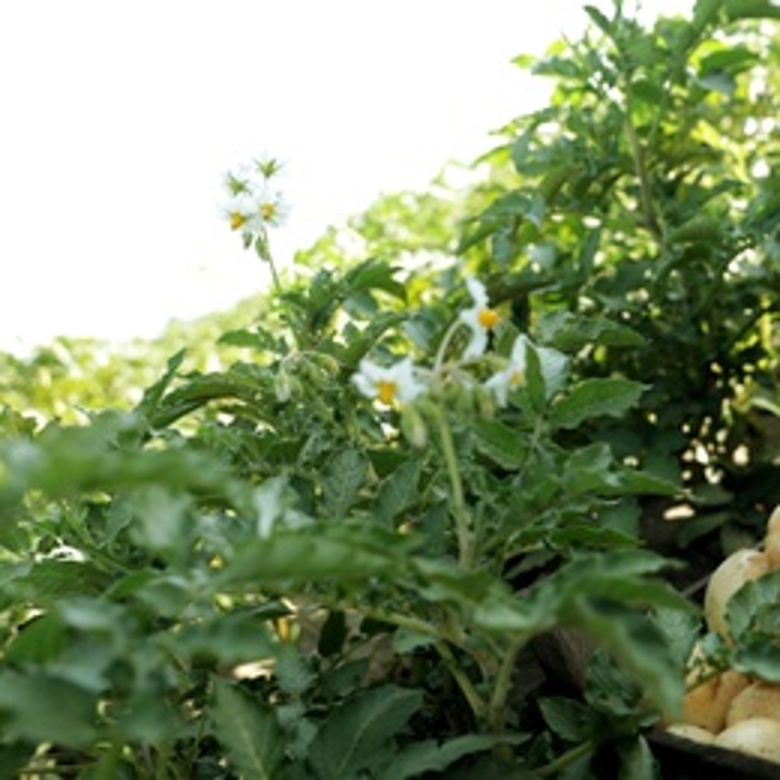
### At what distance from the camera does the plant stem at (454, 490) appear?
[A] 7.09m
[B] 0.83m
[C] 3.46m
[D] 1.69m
[B]

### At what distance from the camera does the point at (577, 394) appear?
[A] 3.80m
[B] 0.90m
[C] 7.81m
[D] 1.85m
[B]

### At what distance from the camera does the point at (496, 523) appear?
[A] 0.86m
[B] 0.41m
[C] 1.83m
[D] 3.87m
[A]

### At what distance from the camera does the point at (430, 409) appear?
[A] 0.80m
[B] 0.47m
[A]

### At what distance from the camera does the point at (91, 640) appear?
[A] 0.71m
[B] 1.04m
[A]

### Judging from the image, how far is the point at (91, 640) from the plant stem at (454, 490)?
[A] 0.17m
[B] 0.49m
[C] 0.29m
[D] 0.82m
[A]

